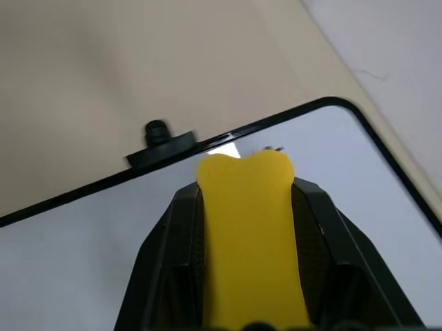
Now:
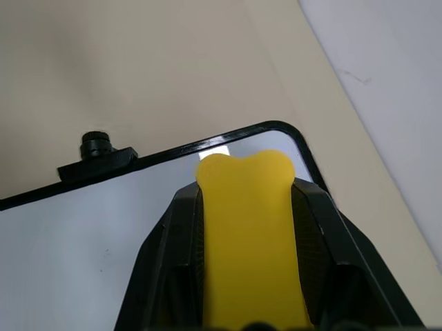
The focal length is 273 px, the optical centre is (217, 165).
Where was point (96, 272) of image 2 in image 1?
hidden
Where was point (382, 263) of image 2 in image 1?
on the gripper
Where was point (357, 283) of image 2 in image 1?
on the gripper
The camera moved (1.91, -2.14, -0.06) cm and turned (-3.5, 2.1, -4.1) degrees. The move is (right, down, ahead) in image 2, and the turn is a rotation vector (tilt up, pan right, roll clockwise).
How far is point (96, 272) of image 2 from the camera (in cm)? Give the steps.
Same point in image 1: hidden, so can't triangulate
Depth by eye ~ 10.9 cm
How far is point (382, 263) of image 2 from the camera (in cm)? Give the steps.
Same point in image 1: it moves with the camera, so can't triangulate
Depth by eye ~ 6.2 cm
